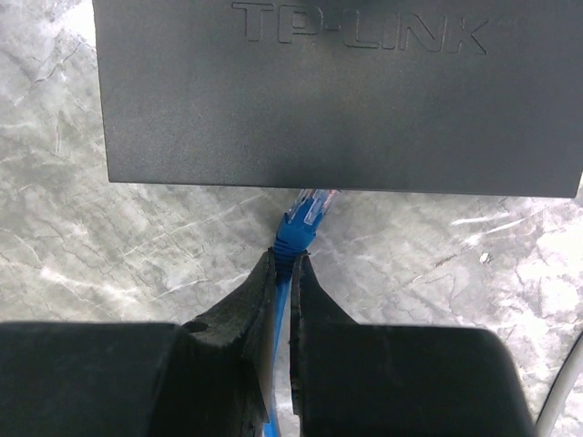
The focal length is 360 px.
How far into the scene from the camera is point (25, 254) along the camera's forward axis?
14.7 cm

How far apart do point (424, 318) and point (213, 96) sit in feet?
0.422

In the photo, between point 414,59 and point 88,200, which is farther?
point 88,200

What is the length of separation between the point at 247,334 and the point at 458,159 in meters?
0.090

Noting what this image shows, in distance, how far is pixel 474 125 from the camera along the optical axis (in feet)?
0.377

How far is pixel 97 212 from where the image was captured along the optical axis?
144 millimetres

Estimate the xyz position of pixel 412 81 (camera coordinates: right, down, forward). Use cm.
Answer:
(3.5, -4.2, 11.1)

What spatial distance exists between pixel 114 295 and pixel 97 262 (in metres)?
0.016

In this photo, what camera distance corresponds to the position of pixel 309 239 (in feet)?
0.460

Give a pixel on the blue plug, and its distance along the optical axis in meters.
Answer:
(301, 221), 0.139 meters

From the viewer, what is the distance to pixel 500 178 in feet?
0.394

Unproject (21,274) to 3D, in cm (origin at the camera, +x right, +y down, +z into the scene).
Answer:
(-11.7, 2.4, 14.9)

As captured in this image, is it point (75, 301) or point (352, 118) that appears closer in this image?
point (352, 118)

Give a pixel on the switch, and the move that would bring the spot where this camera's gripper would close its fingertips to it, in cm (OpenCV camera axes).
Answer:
[337, 91], offset (1.8, -5.7, -3.8)

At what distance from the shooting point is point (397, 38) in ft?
0.352

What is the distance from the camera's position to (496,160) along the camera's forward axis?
0.388ft

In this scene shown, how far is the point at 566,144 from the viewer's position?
11.8 cm

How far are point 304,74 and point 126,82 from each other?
0.177 feet
